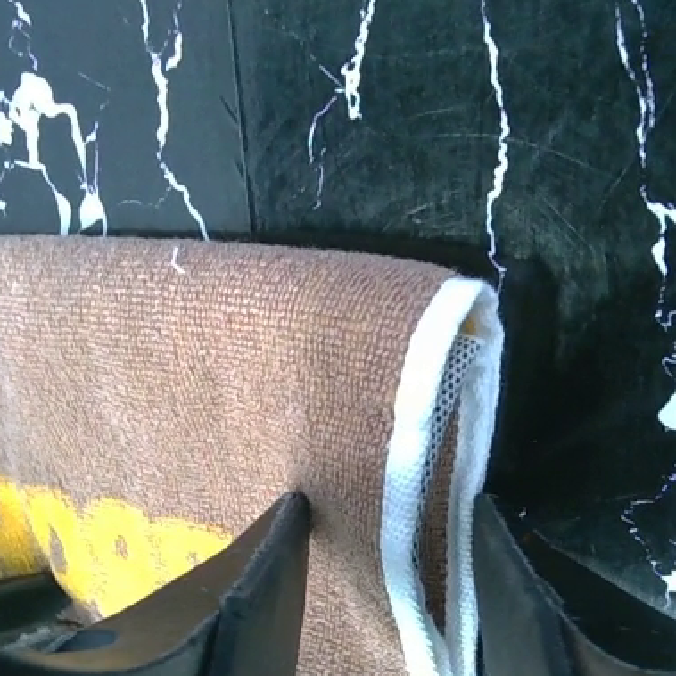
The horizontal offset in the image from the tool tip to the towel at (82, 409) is 7.4 cm left.
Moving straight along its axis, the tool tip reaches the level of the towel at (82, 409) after 2.9 cm.
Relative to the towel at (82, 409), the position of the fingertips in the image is lower.
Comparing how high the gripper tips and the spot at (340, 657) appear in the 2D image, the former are higher.
